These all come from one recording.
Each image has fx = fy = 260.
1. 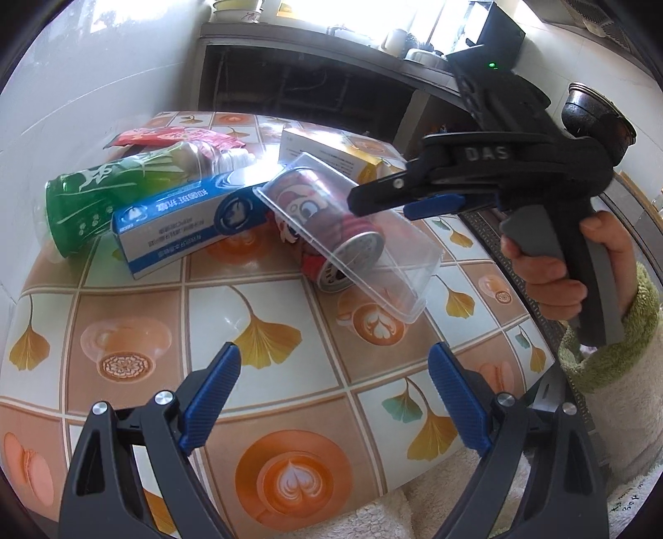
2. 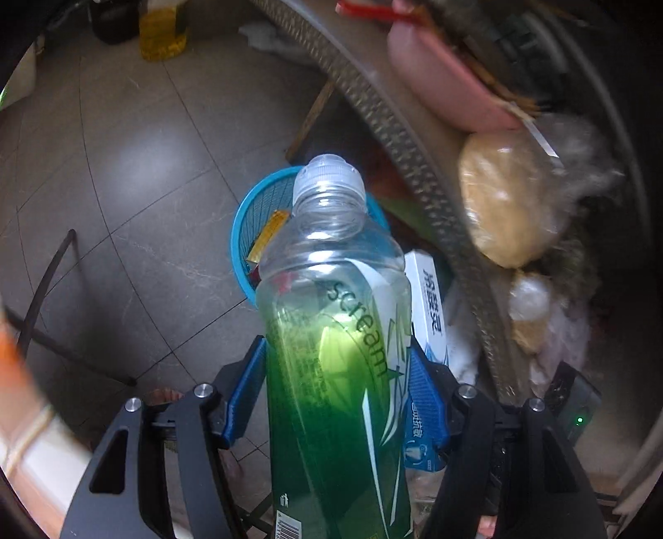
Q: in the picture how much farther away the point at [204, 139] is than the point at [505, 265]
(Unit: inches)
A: 7.6
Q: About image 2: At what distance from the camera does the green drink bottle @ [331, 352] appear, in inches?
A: 3.0
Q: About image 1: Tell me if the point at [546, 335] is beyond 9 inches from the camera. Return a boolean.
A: true
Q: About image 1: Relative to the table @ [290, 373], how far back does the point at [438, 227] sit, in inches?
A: 7.5
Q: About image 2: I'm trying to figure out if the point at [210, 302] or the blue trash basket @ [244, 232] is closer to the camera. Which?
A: blue trash basket @ [244, 232]
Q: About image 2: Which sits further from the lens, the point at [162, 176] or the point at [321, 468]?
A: point at [162, 176]
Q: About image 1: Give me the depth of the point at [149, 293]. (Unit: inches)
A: 6.1
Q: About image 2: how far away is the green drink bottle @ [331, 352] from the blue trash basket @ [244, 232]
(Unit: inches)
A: 11.7
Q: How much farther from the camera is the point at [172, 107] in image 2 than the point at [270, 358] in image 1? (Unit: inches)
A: 11.0
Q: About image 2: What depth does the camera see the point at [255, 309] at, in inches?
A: 19.6
